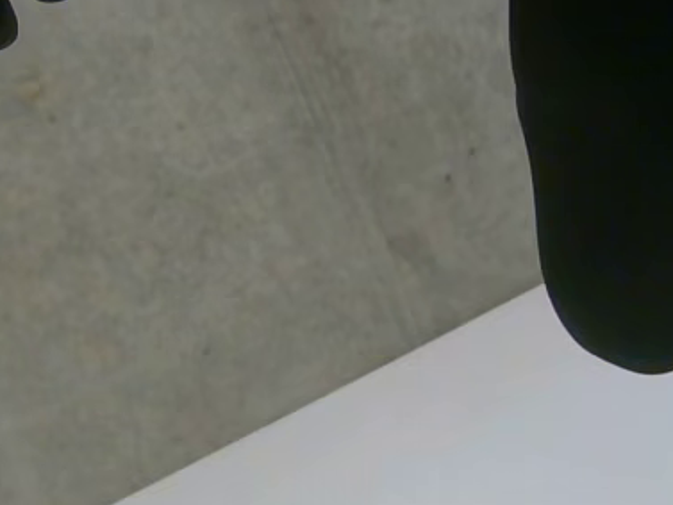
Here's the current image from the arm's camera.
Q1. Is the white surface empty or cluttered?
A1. Empty in the visible part

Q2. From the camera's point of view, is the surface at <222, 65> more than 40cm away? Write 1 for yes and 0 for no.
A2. 1

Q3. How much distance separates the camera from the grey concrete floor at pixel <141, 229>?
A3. 68.1cm

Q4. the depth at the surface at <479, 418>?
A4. 64.0cm

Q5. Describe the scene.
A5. A plain, mottled grey surface that looks like a concrete floor fills most of the view, with a few small dark specks and faint streaks. A smooth white surface with a straight diagonal edge covers the lower right. Black shapes, probably parts of the gripper, show at the right edge and the top left corner.

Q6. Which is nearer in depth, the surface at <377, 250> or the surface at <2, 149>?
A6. The surface at <2, 149>

